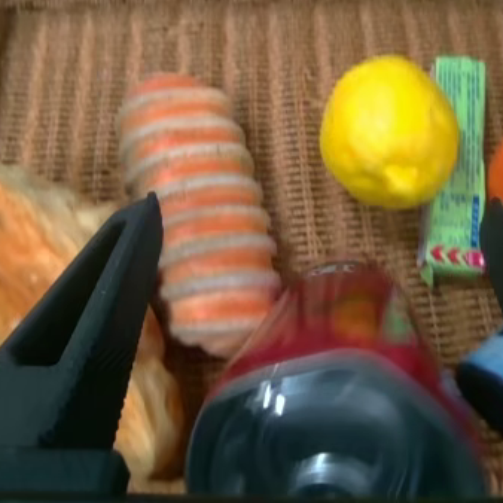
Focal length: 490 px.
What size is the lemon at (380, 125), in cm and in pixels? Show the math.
True size ~ 6.9 cm
Edge pixels: (338, 83), (441, 186)
Apparent size = sqrt((441 - 338)**2 + (186 - 83)**2) = 146 px
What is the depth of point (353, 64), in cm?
30.5
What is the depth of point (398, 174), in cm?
21.2
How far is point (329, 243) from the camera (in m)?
0.26
